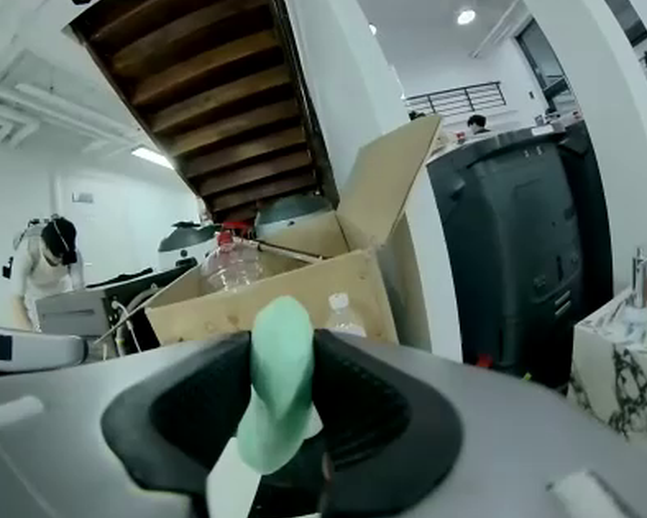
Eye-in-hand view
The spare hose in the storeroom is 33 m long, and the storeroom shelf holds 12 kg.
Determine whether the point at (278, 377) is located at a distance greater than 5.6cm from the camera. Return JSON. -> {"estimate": true}
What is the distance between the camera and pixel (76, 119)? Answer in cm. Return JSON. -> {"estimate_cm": 132.2}
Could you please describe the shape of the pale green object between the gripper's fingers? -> It is an elongated, rounded lump with smooth edges.
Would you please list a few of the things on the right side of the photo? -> There is a large dark plastic bin, a metal faucet, a black railing and part of a person's head.
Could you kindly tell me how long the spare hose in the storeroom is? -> It is 33 m long.
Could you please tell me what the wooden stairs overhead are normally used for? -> They are normally used for walking up and down between floors.
